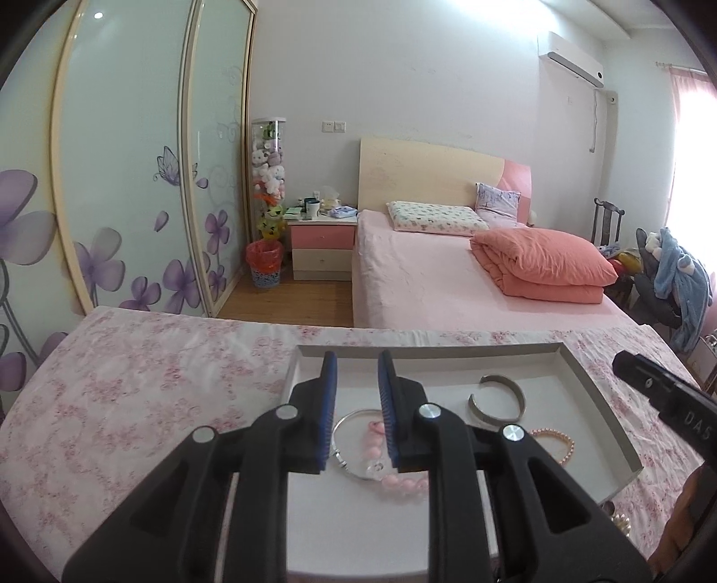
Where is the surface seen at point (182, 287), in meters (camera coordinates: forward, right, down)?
(1.212, -0.900, -0.027)

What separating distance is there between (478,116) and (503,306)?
1683mm

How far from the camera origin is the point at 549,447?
18.4 cm

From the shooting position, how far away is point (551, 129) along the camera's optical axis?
171.2cm

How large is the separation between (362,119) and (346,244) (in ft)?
3.178

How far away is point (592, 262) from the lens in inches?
37.39

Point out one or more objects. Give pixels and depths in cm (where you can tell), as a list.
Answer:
- nightstand (319,244): 185.4 cm
- white tray (596,394)
- thin silver bangle (347,461)
- pink bead bracelet (403,484)
- grey open cuff (494,403): 23.9 cm
- bed (449,279): 116.3 cm

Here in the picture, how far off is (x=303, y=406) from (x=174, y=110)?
146.3 cm

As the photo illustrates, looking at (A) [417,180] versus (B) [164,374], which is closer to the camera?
(B) [164,374]

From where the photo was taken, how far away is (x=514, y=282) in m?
1.040

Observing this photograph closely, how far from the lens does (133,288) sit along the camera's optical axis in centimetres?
82.3

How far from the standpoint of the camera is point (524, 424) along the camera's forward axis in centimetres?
21.2

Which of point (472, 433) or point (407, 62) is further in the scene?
point (407, 62)

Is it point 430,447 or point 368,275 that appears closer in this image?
point 430,447

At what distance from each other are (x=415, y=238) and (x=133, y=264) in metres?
1.450

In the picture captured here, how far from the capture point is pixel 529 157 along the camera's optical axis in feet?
6.120

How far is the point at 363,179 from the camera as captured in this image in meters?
1.907

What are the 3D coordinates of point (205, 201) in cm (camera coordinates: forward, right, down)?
(134.3, -87.1, -52.3)
